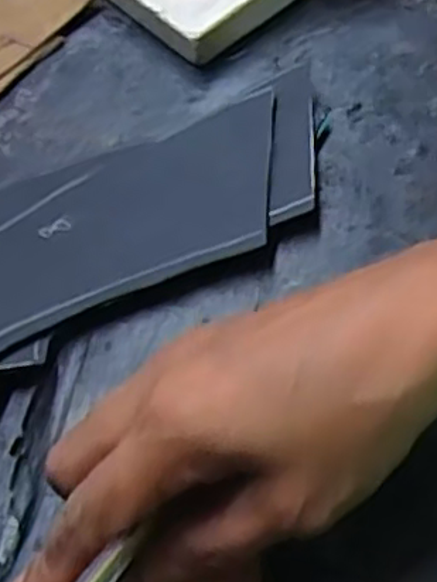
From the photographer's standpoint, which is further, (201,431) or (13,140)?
(13,140)

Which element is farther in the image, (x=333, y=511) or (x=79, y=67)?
(x=79, y=67)

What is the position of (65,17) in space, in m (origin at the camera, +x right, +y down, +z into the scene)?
(-0.076, -0.136, 0.405)

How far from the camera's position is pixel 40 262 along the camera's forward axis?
0.33 m

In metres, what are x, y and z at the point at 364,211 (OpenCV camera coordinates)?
(0.059, -0.032, 0.334)

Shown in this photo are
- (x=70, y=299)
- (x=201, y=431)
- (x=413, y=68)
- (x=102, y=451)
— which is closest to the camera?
(x=201, y=431)

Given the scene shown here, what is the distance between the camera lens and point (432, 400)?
0.734 ft

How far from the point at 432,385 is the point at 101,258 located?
0.15 m

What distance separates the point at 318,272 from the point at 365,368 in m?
0.11

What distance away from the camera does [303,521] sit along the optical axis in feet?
0.73

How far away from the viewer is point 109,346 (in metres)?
0.32

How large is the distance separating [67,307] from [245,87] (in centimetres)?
13.3

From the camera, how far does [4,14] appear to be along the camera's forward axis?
0.41 metres

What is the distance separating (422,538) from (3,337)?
161 mm

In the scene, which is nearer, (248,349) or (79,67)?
(248,349)

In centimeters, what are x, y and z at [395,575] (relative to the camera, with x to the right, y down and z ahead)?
(5.6, 8.9, 26.5)

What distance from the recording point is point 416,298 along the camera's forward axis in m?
0.23

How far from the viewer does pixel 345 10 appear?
394 millimetres

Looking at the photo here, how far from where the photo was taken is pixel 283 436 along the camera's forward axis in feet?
0.71

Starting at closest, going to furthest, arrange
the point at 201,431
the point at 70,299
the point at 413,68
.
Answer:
the point at 201,431, the point at 70,299, the point at 413,68

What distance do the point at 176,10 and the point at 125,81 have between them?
0.04 metres

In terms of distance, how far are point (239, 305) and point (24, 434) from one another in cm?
9.1

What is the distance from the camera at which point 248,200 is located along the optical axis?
331 millimetres
